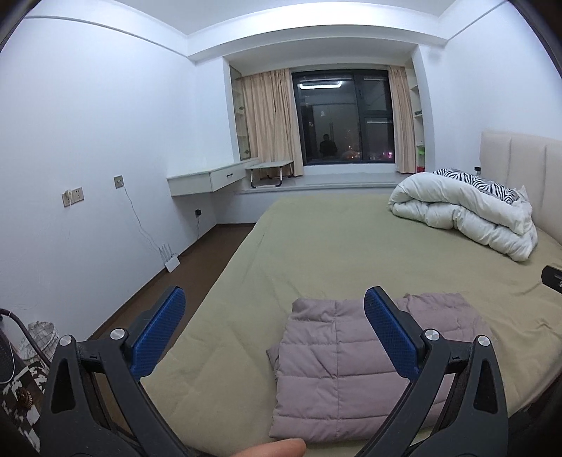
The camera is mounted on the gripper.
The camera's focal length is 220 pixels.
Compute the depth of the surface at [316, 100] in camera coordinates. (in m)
Roughly 2.682m from the viewpoint.
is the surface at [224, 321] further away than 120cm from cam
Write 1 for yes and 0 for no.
0
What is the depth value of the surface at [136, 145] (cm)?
The surface at [136, 145] sits about 139.1cm away.
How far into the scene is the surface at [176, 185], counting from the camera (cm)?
It's about 179.4cm away.
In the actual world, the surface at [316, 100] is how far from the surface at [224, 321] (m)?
Estimated: 3.084m.
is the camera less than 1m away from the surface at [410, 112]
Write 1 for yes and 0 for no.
0
